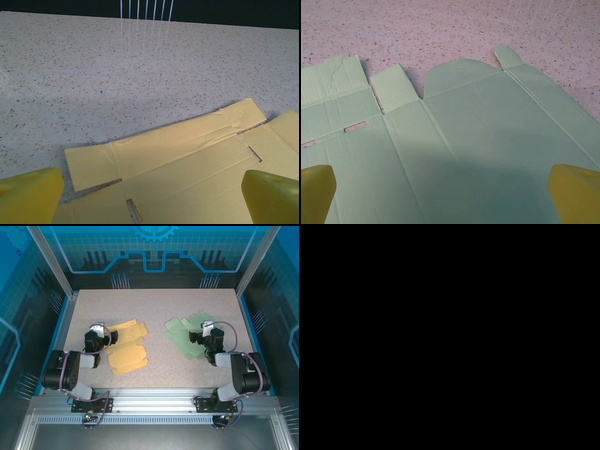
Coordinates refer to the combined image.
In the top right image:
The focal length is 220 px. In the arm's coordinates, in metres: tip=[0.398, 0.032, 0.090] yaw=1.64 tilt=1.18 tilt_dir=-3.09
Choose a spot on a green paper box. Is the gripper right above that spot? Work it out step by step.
Green paper box: pixel (454, 137)
Spot straight below the gripper: (436, 218)
Offset right in the image ≈ 0.016 m
Offset up in the image ≈ 0.065 m
Image right, in the arm's axes = (cos(yaw), sin(yaw)) = (cos(1.64), sin(1.64)) = (-0.069, 0.998)
Image up, in the arm's axes = (-sin(yaw), cos(yaw)) = (-0.998, -0.069)
Move = offset right · image right + offset up · image up = 0.016 · (-0.069, 0.998) + 0.065 · (-0.998, -0.069) = (-0.066, 0.011) m
Goal = tip + move = (0.398, 0.032) + (-0.066, 0.011) = (0.332, 0.043) m
Length of the move = √((-0.066)² + 0.011²) = 0.067 m
Lined up (within 0.02 m)? 0.067 ≥ 0.02, so no
